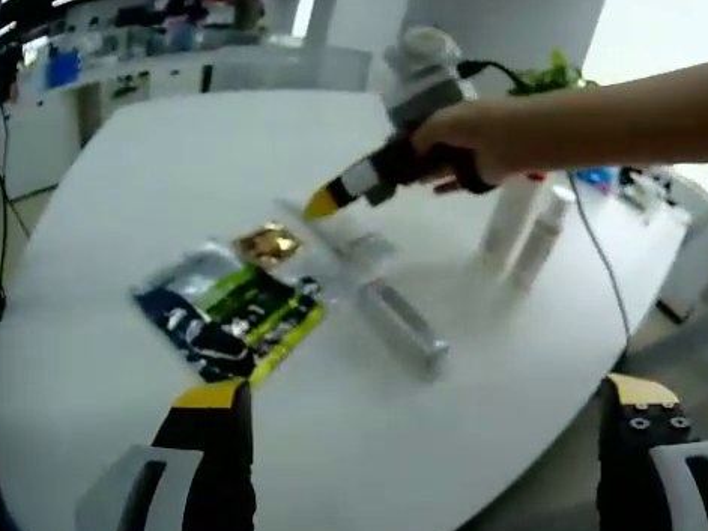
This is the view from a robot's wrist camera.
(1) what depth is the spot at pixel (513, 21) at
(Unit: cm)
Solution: 184.6 cm
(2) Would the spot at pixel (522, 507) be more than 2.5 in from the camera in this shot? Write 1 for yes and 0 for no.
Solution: 1
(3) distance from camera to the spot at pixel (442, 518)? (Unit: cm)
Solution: 14.8 cm
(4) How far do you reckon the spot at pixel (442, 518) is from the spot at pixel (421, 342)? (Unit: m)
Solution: 0.132 m
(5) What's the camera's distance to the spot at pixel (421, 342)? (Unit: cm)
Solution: 23.2 cm
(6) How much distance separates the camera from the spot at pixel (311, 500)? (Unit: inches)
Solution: 6.1 in
